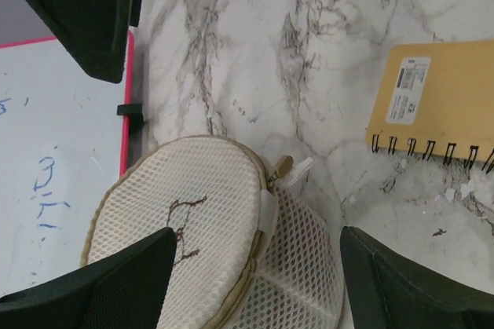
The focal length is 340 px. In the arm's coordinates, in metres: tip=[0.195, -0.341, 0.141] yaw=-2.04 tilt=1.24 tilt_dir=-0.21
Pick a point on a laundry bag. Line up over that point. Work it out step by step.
Laundry bag: pixel (272, 300)
Spot straight below the gripper: (363, 255)
Error right in the image ≈ -0.034 m
Error up in the image ≈ -0.030 m
Image right, in the arm's axes = (cos(yaw), sin(yaw)) = (cos(-2.04), sin(-2.04)) = (-0.452, -0.892)
Image up, in the arm's axes = (-sin(yaw), cos(yaw)) = (0.892, -0.452)
Move = error right × image right + error up × image up = -0.034 × (-0.452, -0.892) + (-0.030) × (0.892, -0.452) = (-0.011, 0.044) m
Goal = tip + move = (0.195, -0.341) + (-0.011, 0.044) = (0.184, -0.297) m
Distance to move = √((-0.011)² + 0.044²) = 0.045 m
Already lined up (within 0.02 m)? 0.045 ≥ 0.02, so no
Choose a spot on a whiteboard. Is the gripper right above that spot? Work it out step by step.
Whiteboard: pixel (34, 129)
Spot straight below the gripper: (363, 255)
Error right in the image ≈ -0.376 m
Error up in the image ≈ 0.171 m
Image right, in the arm's axes = (cos(yaw), sin(yaw)) = (cos(-2.04), sin(-2.04)) = (-0.452, -0.892)
Image up, in the arm's axes = (-sin(yaw), cos(yaw)) = (0.892, -0.452)
Move = error right × image right + error up × image up = -0.376 × (-0.452, -0.892) + 0.171 × (0.892, -0.452) = (0.322, 0.258) m
Goal = tip + move = (0.195, -0.341) + (0.322, 0.258) = (0.517, -0.083) m
Distance to move = √(0.322² + 0.258²) = 0.413 m
Lined up (within 0.02 m)? 0.413 ≥ 0.02, so no
